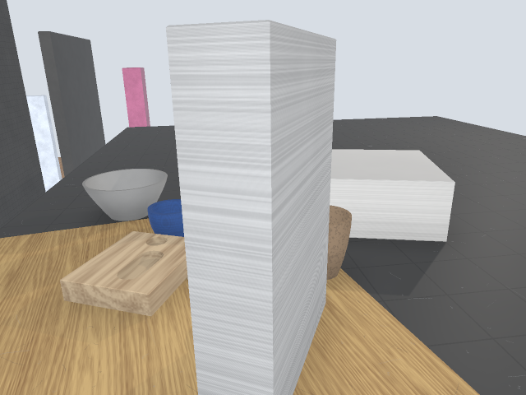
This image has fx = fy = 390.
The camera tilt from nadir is 71°.
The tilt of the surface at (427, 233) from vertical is 0°.
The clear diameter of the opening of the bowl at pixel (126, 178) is 4.1 in.
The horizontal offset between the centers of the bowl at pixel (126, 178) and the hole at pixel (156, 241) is 6.2 in.
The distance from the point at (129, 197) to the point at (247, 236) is 14.1 in.
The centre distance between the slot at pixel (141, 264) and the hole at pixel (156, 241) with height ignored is 2.0 in.
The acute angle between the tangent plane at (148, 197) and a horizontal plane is 62°.
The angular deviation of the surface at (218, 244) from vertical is 0°.
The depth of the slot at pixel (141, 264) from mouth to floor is 0.3 in.
